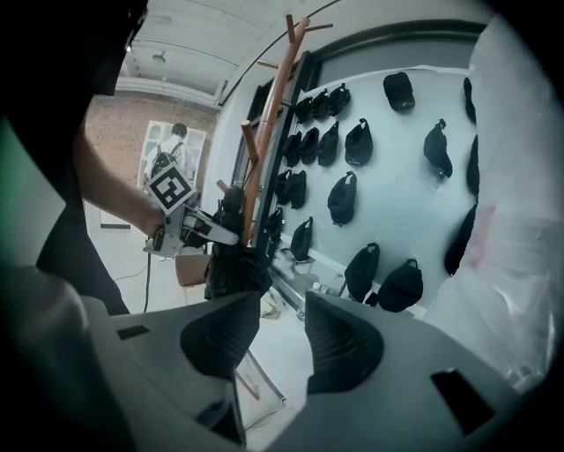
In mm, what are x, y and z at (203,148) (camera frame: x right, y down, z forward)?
(-1514, -1467, 2082)

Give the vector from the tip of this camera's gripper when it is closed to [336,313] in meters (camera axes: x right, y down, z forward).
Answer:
(0.037, -0.003, -0.041)

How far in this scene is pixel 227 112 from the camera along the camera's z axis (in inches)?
57.27

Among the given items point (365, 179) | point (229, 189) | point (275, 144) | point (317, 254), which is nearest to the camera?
point (229, 189)

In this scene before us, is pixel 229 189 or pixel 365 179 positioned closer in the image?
pixel 229 189

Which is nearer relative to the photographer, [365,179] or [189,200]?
[189,200]

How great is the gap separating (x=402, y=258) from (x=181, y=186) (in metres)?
0.75

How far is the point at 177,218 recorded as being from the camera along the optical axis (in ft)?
0.61

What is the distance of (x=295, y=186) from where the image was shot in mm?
830

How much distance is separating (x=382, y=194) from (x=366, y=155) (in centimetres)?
20.7

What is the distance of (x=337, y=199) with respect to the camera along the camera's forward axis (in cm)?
63.4

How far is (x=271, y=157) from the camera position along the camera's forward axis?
38.87 inches

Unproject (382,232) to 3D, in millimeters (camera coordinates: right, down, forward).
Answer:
(444, 26, 519)

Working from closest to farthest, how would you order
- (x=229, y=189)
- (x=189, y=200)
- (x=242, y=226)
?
(x=189, y=200)
(x=229, y=189)
(x=242, y=226)

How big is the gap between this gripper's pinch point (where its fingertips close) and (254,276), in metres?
0.20

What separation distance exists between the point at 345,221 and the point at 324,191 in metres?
0.23

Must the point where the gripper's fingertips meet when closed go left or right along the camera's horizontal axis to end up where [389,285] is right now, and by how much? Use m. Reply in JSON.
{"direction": "right", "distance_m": 0.439}

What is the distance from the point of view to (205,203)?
6.041ft

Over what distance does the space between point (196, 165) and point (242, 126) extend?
250.9 cm

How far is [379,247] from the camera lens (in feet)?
1.73

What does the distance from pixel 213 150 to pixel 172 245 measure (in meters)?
2.15

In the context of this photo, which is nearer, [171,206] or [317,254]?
[171,206]

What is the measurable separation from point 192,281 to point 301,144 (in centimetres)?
118.1

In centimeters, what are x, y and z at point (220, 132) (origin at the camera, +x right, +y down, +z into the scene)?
(-88.0, -131.3, 154.4)

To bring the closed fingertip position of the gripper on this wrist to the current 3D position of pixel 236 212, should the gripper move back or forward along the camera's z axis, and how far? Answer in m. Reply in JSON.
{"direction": "forward", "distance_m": 0.160}

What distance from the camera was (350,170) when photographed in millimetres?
640

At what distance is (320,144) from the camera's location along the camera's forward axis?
707 millimetres
